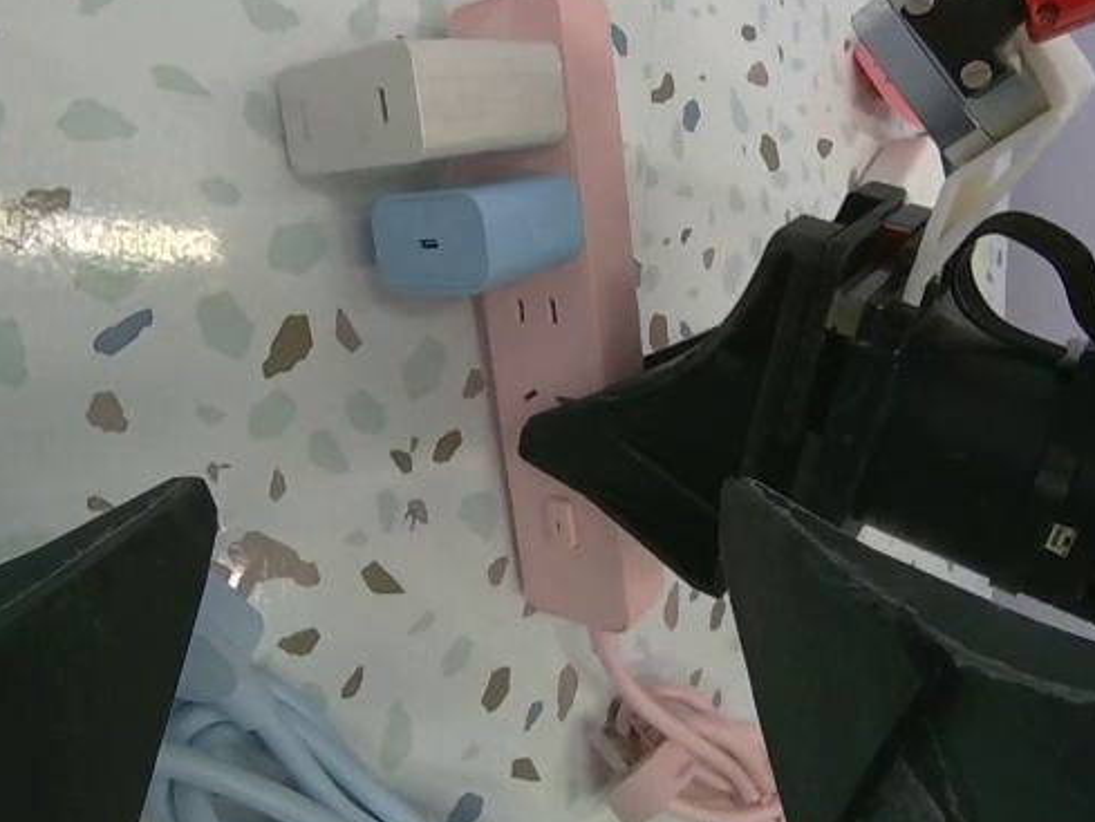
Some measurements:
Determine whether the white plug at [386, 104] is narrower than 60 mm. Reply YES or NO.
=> YES
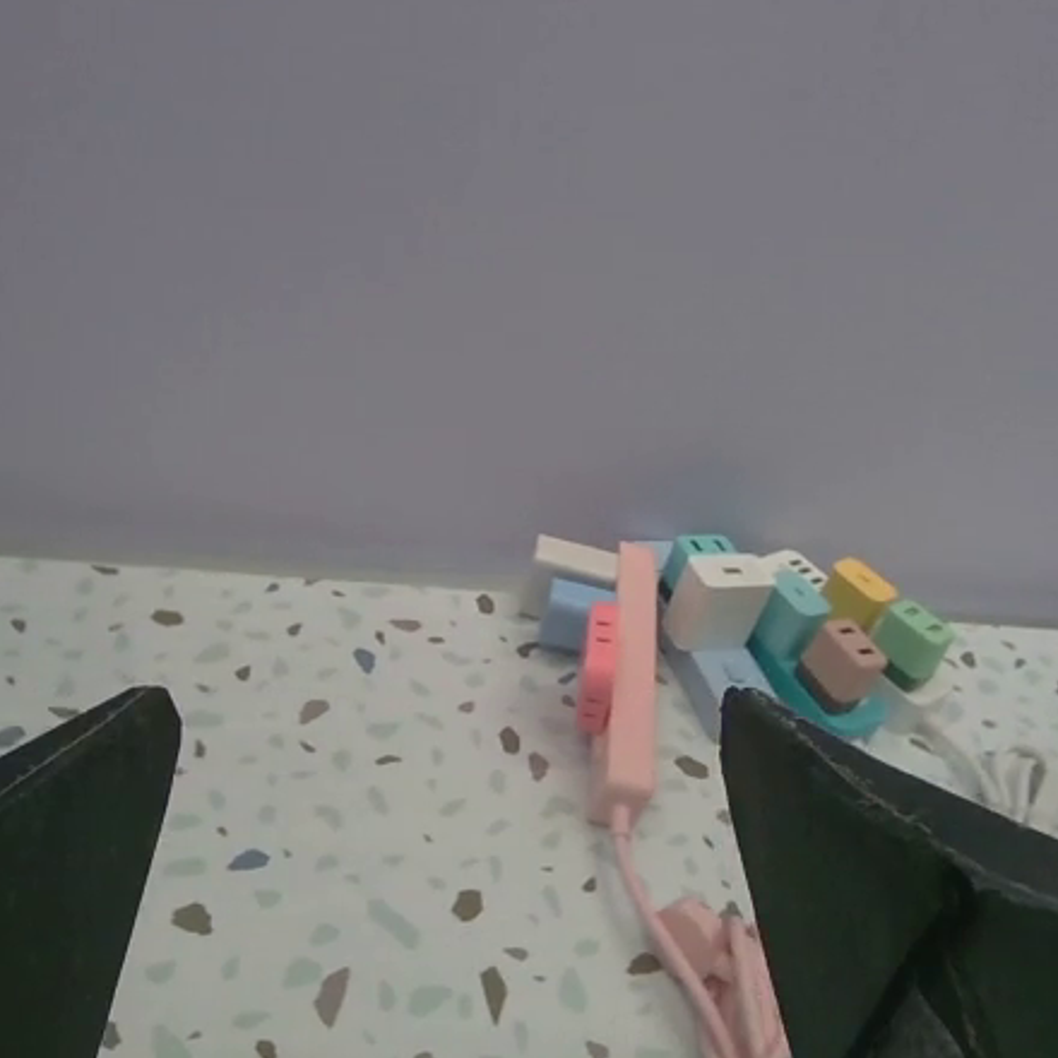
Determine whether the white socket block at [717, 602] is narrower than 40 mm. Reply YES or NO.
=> NO
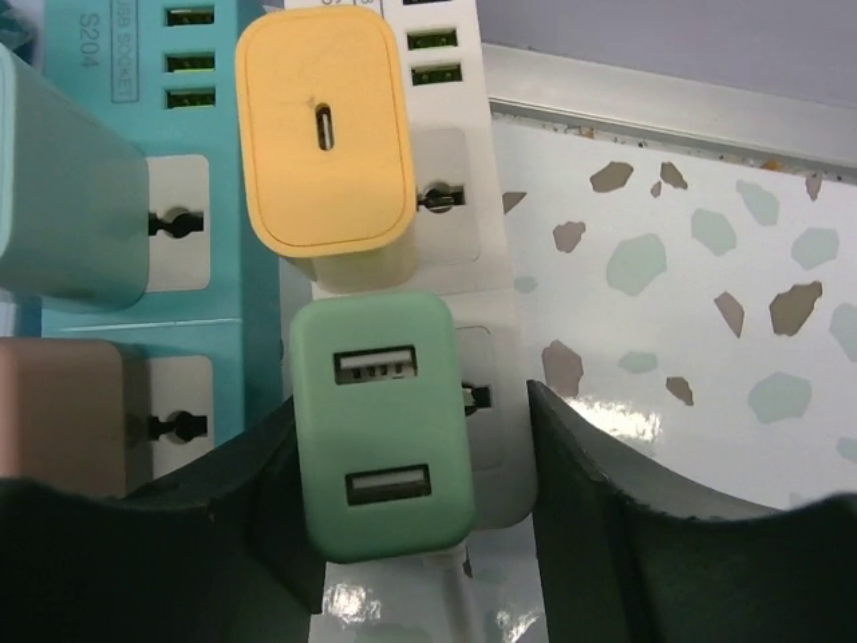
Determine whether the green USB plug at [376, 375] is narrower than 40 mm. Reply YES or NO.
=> YES
